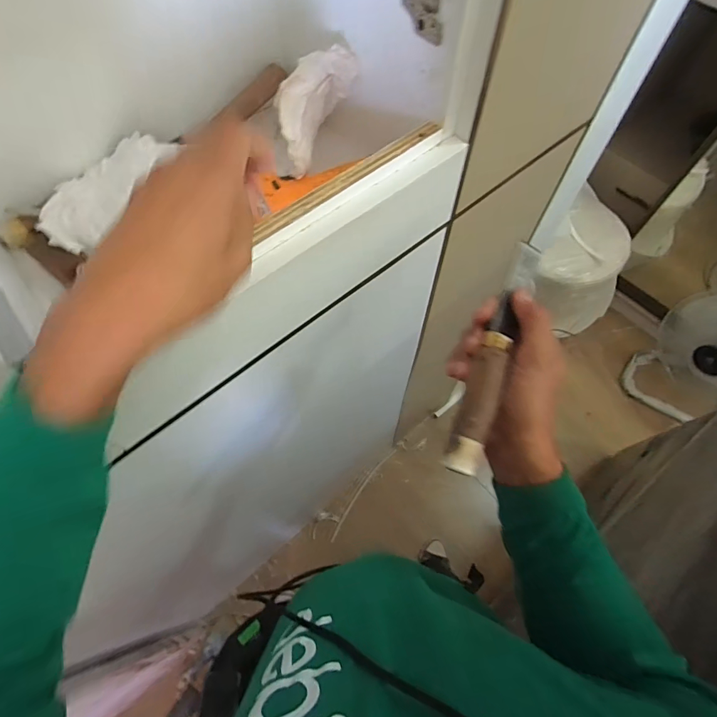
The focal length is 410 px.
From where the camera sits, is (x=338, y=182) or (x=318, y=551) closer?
(x=338, y=182)

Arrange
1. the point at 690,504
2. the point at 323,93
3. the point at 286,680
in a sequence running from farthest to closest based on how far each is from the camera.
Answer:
1. the point at 690,504
2. the point at 323,93
3. the point at 286,680

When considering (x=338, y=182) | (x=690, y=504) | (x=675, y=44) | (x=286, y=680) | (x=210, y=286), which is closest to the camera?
(x=210, y=286)

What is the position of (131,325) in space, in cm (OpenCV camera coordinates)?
(-11.6, -1.7, 20.8)

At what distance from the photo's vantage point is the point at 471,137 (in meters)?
0.41

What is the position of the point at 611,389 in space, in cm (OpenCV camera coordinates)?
(99.5, 12.2, 159.9)

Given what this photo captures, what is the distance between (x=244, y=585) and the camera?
4.485 ft

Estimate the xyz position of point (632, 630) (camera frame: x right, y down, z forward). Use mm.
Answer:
(226, 225, 335)

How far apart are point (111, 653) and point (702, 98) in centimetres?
219.0

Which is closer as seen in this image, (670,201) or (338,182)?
(338,182)

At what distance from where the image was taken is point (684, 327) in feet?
4.77

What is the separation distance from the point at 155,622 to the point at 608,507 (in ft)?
3.79

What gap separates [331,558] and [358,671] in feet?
4.09

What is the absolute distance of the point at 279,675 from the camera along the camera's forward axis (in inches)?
12.01

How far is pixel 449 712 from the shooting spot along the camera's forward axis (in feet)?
0.78

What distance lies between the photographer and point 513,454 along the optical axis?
334mm

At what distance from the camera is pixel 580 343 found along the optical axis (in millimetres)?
1643

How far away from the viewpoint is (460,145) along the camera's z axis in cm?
40.9

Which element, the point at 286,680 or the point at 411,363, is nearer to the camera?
the point at 286,680

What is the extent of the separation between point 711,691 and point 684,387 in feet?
5.18

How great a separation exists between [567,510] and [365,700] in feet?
0.68

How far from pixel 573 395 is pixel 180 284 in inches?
69.97

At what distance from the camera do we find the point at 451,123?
399 mm
